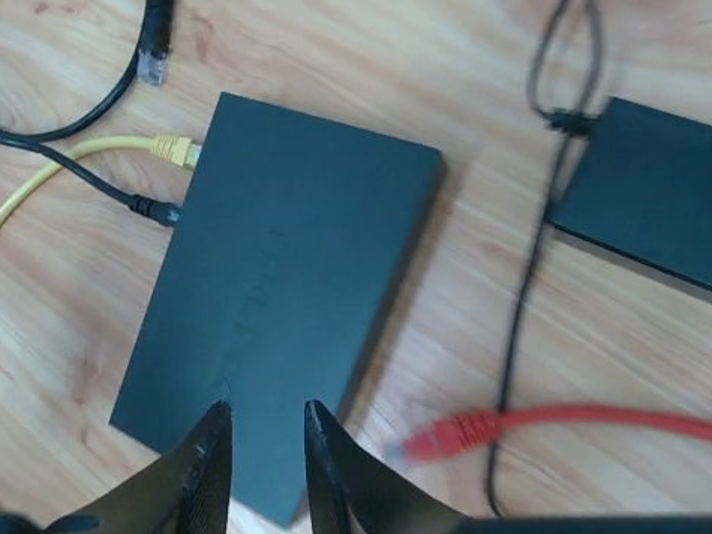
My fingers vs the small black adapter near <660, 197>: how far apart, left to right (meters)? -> right 0.119 meters
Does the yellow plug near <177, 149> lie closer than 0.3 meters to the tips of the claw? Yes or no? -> yes
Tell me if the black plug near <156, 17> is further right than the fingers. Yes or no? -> no
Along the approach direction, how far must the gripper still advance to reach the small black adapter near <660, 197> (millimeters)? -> approximately 65 millimeters
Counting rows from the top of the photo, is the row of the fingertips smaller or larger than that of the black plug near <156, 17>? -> larger
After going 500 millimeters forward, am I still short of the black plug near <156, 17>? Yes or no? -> no
